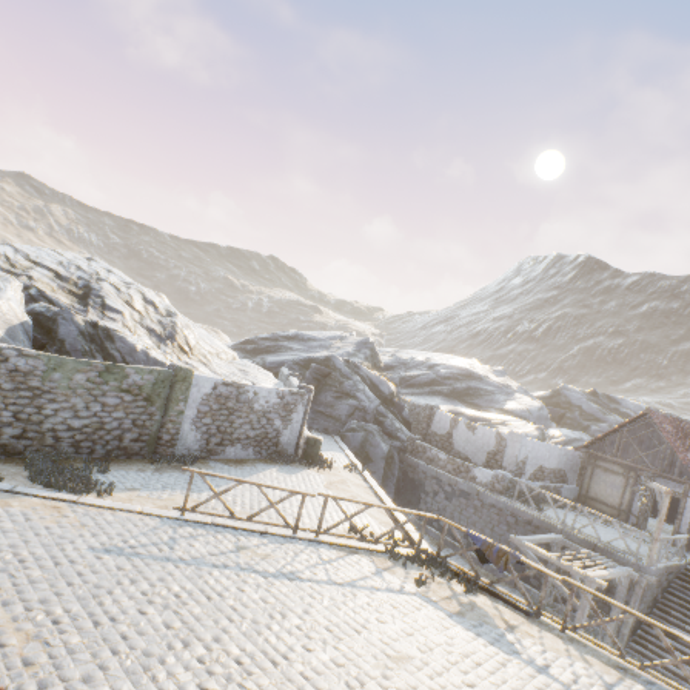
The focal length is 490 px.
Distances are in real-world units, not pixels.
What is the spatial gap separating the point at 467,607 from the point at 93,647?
784 centimetres

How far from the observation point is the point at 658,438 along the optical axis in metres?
23.8

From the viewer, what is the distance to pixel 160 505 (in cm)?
1274

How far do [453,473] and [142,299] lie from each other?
18843 mm

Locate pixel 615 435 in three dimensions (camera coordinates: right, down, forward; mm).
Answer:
(14183, 4806, 25374)

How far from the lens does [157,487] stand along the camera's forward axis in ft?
45.9

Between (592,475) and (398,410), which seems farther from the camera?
(398,410)

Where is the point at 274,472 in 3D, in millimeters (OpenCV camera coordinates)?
(-2614, 4858, 18490)

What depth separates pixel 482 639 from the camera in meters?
9.86

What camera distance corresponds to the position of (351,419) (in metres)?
29.4

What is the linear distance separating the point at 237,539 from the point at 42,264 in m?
18.2

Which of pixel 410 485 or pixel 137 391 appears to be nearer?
pixel 137 391

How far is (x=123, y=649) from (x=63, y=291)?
61.3 ft

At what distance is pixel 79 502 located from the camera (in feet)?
38.4

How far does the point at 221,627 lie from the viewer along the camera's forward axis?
27.0 ft

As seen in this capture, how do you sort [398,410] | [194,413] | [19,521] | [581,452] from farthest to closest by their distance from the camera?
[398,410], [581,452], [194,413], [19,521]

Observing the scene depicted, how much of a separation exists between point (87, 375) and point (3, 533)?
5869mm

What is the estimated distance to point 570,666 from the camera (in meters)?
9.65

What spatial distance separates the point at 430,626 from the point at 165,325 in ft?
65.3

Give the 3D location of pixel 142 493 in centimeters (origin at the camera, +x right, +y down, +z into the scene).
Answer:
(-543, 405, 1326)

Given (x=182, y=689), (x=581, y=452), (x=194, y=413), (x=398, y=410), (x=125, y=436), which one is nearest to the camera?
(x=182, y=689)

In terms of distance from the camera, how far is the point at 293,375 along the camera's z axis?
26.9 metres

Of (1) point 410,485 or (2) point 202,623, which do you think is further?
(1) point 410,485
